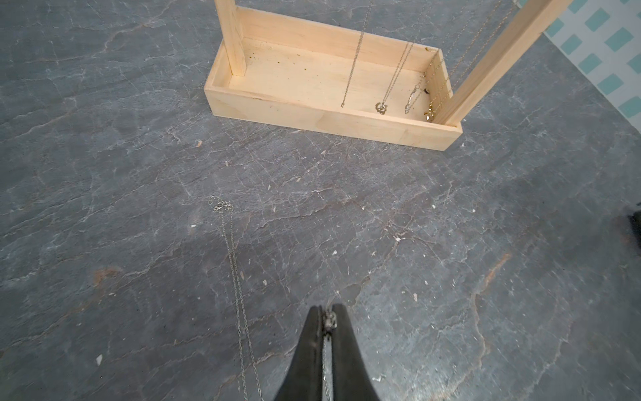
**Question:** Does the clasp at (219, 206) fall at a range of less than 50 cm from the camera? Yes or no?
**Answer:** yes

**Question:** How do the jewelry display stand at (312, 114) and the spot at (264, 292) compare, which is closer to the camera?
**Answer:** the spot at (264, 292)

**Question:** How far is the spot at (164, 347) from me, looking through this camera?
**Answer:** 17.4 cm

**Question:** Distance of the spot at (553, 207) from the lens?
**Answer:** 29.7 cm

**Question:** how far the jewelry display stand at (312, 114) from the clasp at (219, 206)
**Answer:** 14.0 cm

